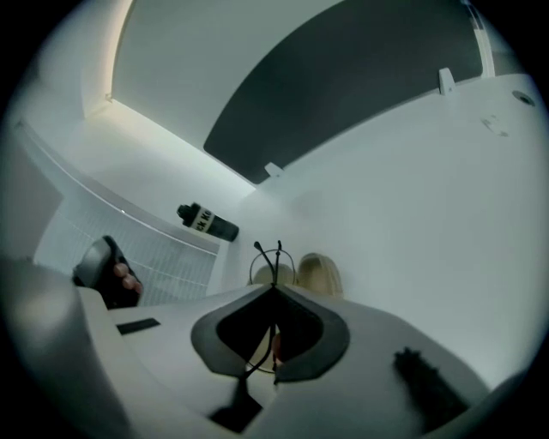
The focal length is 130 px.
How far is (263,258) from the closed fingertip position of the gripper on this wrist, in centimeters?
19.2

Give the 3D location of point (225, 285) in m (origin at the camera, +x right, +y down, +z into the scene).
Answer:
(-0.163, 0.213, 0.373)

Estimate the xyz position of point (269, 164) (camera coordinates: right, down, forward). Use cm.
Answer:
(-1.9, -16.9, 38.1)

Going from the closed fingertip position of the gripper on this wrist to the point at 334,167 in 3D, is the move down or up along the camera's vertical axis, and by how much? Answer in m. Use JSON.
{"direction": "up", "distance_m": 0.161}

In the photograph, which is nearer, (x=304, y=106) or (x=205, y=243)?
(x=304, y=106)

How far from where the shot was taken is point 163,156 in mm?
437

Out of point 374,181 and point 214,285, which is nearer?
point 374,181

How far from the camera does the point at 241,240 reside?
418 millimetres

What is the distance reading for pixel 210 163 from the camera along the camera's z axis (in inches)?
22.99

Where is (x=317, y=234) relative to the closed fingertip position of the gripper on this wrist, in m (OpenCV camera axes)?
(0.078, -0.026, 0.107)

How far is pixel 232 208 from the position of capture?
636 millimetres

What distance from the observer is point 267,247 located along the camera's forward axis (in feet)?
0.986

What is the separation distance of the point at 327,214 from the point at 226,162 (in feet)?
1.159

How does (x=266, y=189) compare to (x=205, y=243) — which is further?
(x=205, y=243)

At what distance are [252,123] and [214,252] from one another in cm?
52.3

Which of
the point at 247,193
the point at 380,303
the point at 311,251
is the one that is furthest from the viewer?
the point at 247,193

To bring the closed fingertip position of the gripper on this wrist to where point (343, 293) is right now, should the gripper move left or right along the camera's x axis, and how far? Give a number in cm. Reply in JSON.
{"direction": "right", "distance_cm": 9.2}

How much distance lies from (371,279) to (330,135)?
1.051ft

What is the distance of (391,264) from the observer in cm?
11.4

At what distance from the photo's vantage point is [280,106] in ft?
0.769

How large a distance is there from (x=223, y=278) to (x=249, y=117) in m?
0.484

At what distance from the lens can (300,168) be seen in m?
0.343

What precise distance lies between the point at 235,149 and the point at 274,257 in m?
0.321

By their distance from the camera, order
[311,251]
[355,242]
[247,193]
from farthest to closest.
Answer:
[247,193], [311,251], [355,242]

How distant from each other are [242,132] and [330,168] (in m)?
0.242

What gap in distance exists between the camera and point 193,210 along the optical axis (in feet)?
1.163

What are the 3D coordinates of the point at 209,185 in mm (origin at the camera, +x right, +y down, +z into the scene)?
(-319, -159, 573)
